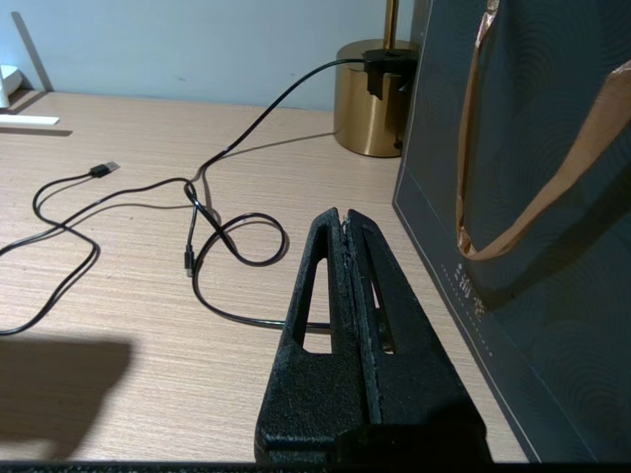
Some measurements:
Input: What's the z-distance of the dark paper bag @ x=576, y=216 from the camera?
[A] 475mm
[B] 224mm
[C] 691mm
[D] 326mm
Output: [B] 224mm
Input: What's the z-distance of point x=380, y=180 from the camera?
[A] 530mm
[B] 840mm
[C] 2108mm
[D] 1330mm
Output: [A] 530mm
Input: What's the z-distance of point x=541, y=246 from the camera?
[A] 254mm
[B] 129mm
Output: [A] 254mm
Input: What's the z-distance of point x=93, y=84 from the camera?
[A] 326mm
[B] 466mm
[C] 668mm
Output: [C] 668mm
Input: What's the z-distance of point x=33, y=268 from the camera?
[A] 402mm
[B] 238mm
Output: [A] 402mm
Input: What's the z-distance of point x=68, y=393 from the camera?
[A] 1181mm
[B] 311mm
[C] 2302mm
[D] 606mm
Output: [B] 311mm
